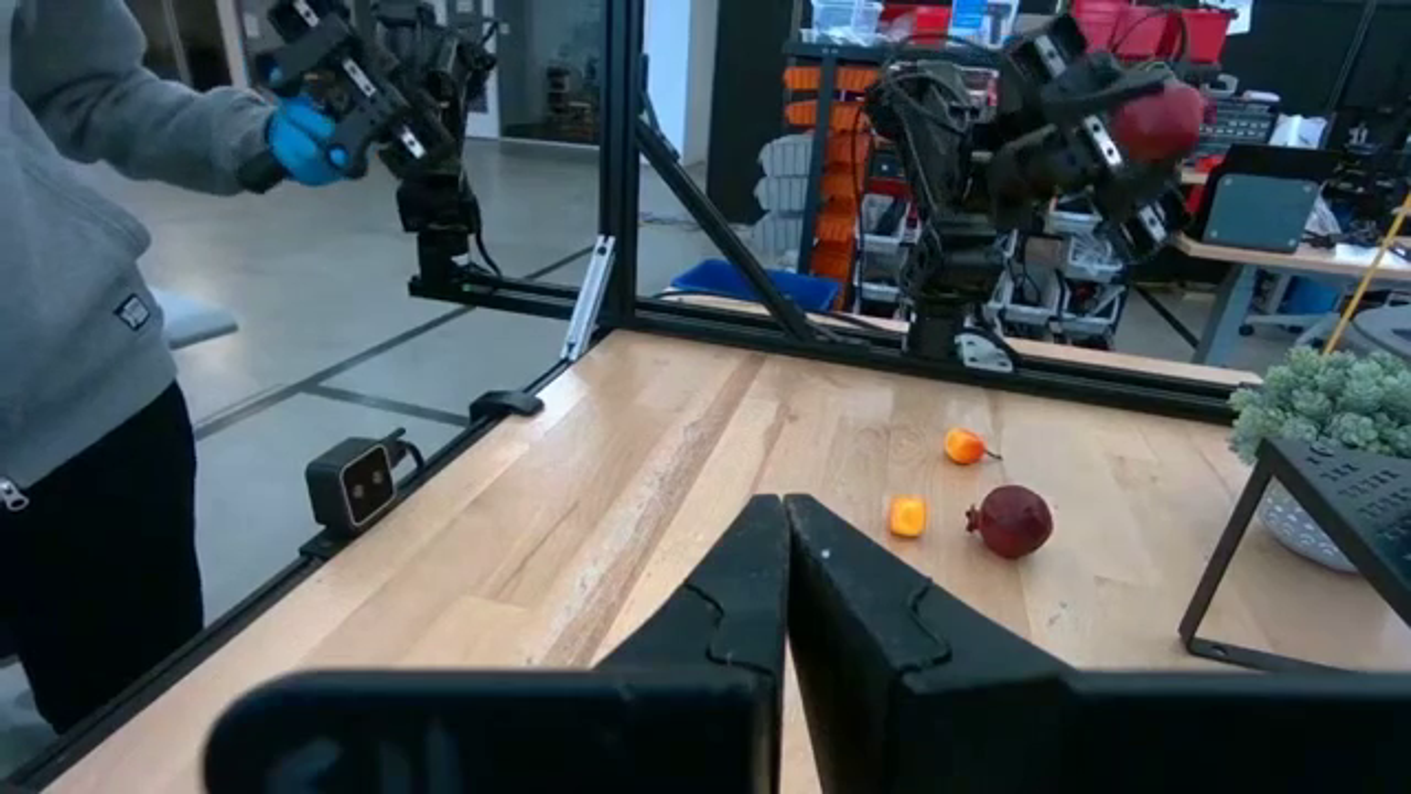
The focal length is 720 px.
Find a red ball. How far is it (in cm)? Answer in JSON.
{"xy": [1149, 146], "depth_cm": 47.4}
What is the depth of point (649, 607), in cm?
42.4
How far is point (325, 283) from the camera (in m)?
3.529
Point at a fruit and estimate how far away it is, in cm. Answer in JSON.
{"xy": [1010, 519], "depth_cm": 47.7}
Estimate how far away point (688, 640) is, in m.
0.062
